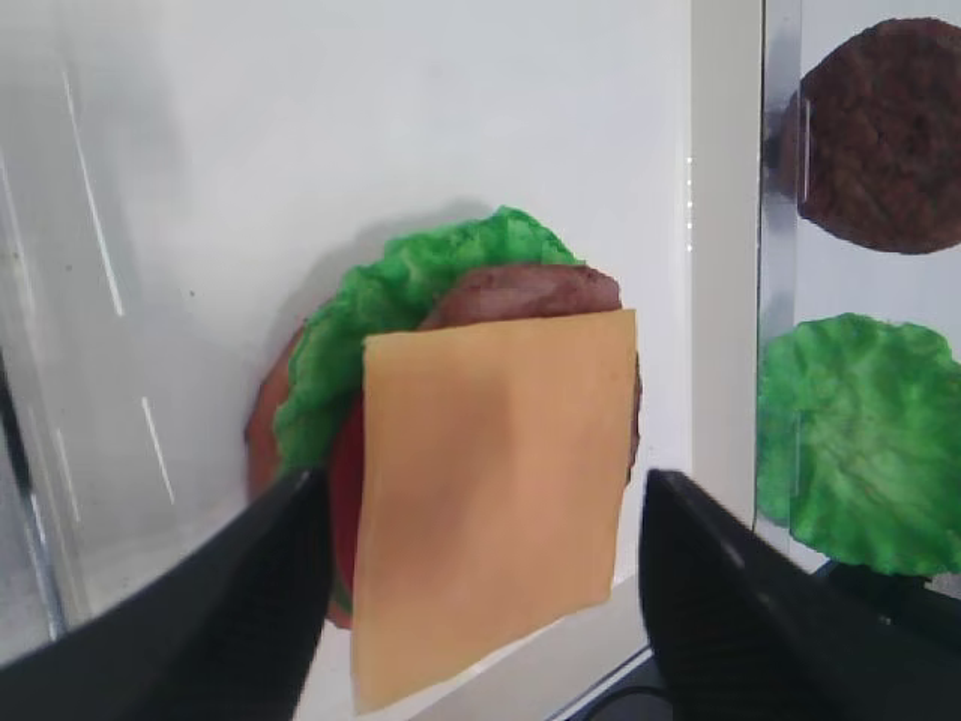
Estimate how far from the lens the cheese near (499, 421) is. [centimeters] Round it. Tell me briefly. Depth: 17 centimeters.
